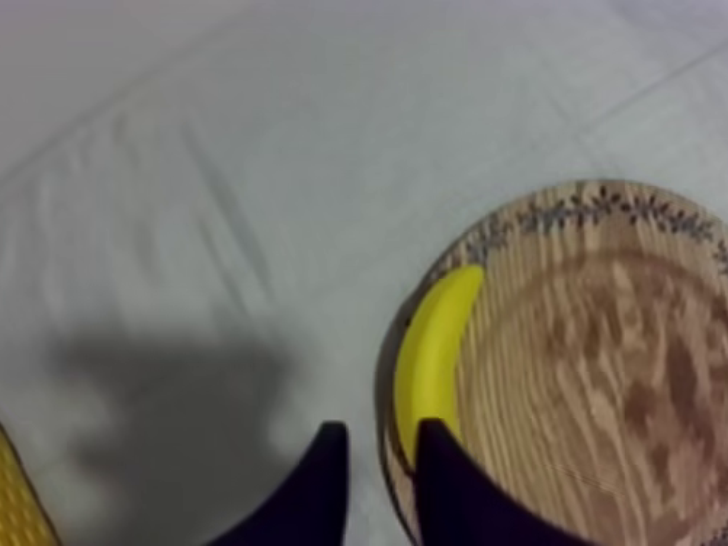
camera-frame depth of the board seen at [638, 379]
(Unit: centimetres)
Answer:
35.0 centimetres
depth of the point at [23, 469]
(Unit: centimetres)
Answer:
37.1 centimetres
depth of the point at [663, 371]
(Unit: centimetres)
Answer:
34.9 centimetres
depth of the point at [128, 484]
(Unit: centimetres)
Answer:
36.1 centimetres
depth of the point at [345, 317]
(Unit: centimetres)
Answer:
37.1 centimetres
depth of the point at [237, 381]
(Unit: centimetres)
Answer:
36.8 centimetres
